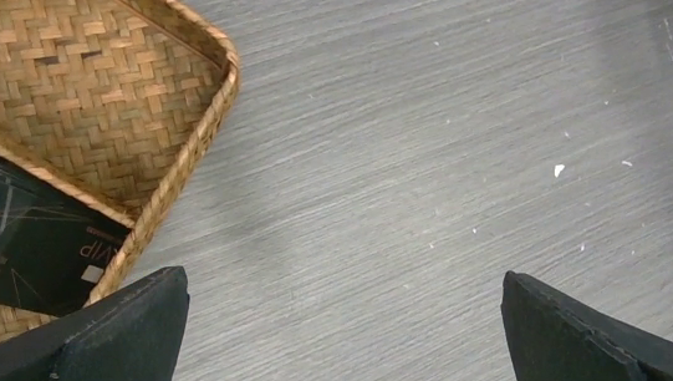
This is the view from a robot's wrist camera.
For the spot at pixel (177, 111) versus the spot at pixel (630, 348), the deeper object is the spot at pixel (177, 111).
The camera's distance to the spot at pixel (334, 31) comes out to 34.8 centimeters.
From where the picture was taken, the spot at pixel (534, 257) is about 39.1 centimeters away.
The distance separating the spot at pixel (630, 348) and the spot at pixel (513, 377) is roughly 33.2 centimeters.
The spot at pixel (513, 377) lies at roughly 38.7 centimeters from the camera.
